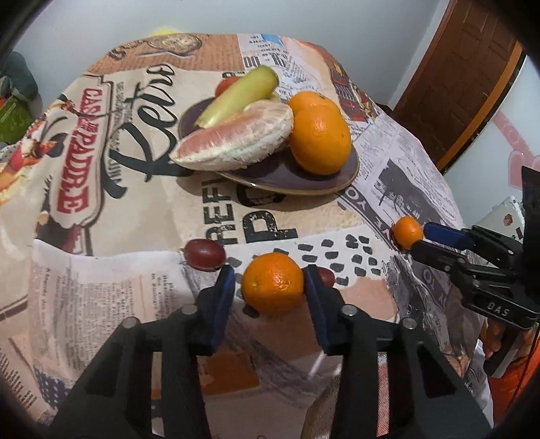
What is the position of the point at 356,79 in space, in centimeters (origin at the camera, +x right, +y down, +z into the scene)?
(73.5, -118.9, 138.6)

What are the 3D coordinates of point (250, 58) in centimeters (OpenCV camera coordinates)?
(-4.2, -32.8, 33.7)

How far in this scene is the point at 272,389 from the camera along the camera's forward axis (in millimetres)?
92

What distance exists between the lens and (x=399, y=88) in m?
1.514

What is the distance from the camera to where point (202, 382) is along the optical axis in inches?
3.46

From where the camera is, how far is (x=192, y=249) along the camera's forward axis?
12.4 centimetres

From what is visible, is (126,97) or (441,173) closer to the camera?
(126,97)

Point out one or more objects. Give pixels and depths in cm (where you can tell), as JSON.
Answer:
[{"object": "dark plate", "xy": [297, 184]}, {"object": "small orange", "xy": [272, 283], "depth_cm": 10.6}, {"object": "brown door", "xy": [455, 78]}, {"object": "green banana", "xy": [236, 95], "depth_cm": 16.4}]

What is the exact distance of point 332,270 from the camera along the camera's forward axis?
0.148 m

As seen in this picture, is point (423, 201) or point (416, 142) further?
point (416, 142)

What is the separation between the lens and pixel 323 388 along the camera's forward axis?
96 mm

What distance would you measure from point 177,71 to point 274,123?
0.905 ft

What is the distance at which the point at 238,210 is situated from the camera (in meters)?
0.162

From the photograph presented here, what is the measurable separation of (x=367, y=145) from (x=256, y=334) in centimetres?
26.7

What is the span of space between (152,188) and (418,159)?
1.264 ft

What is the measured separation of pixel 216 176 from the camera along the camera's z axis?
17.5 centimetres

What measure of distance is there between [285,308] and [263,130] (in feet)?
0.377

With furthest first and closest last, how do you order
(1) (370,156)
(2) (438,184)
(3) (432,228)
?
(2) (438,184) → (1) (370,156) → (3) (432,228)
